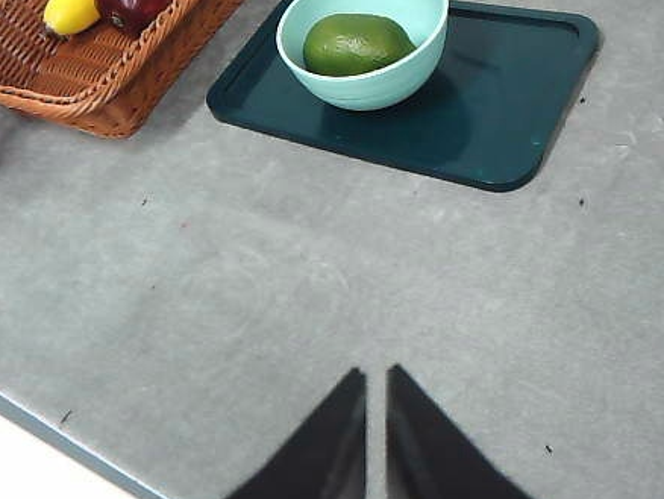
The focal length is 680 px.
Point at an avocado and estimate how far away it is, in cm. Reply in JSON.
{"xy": [349, 44], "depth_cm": 46.3}
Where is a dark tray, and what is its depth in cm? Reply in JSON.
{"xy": [476, 128], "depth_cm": 45.9}
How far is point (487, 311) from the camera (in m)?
0.38
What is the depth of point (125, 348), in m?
0.42
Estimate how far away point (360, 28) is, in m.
0.47
